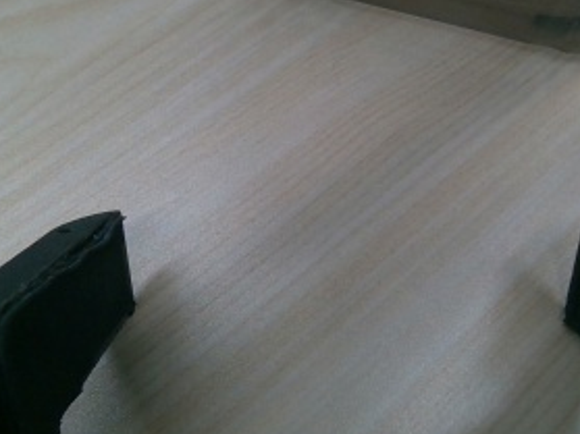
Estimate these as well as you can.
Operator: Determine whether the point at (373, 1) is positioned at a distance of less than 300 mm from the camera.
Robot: Yes.
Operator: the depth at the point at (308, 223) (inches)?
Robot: I'd estimate 4.3 in.
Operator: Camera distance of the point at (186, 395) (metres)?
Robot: 0.094 m or so.
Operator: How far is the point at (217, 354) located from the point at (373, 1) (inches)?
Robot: Best guess: 4.4 in.
